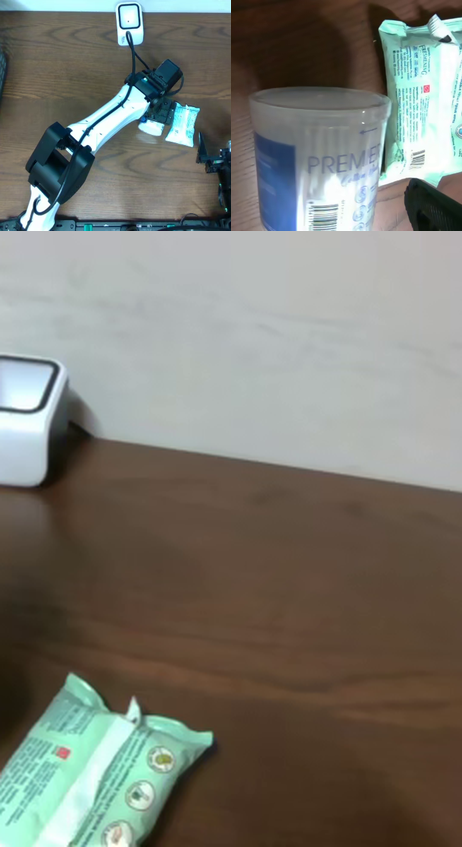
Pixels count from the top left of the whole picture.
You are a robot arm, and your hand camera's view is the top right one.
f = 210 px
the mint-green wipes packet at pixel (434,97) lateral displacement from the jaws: right: 8.2 cm
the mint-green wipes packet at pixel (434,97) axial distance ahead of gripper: 6.5 cm
